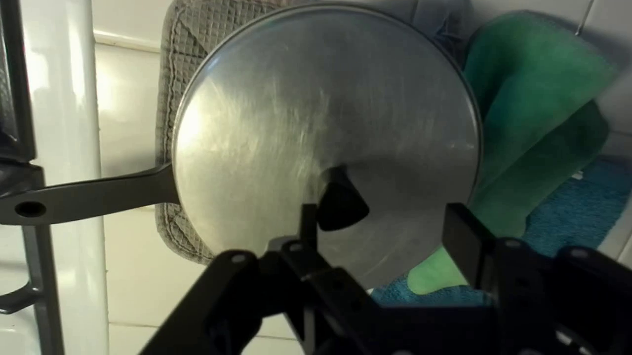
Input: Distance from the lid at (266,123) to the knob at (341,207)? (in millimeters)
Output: 54 millimeters
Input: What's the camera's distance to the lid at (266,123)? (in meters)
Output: 0.171 meters
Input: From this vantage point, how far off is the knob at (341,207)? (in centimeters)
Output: 15.5 centimeters
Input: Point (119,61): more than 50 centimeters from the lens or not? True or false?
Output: false
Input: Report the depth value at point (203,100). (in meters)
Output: 0.169 meters
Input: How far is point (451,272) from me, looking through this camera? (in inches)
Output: 9.7 inches
